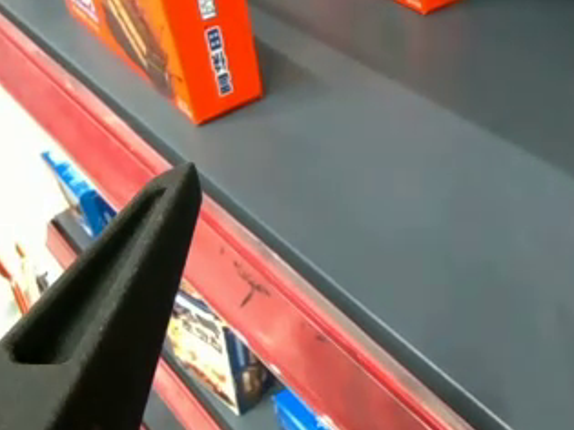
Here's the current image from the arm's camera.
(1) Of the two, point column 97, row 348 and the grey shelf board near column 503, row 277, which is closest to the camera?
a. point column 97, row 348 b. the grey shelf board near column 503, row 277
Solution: a
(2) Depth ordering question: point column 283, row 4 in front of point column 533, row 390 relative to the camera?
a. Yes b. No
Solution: b
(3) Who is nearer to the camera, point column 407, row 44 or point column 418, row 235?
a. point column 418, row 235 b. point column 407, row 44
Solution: a
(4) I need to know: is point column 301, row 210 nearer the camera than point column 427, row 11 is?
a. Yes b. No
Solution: a
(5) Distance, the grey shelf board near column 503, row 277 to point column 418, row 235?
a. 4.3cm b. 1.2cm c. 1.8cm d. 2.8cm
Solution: a
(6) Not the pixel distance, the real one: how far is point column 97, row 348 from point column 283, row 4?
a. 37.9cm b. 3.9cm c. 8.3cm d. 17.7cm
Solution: a
